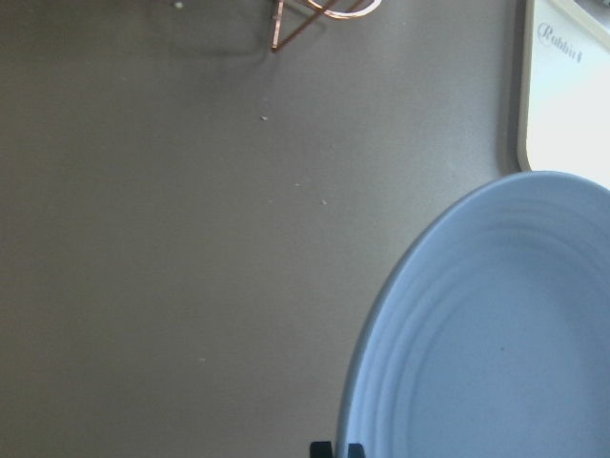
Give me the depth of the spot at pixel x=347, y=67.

0.320m.

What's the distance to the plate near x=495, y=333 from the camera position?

0.198m.

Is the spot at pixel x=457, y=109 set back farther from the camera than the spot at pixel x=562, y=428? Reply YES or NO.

YES.

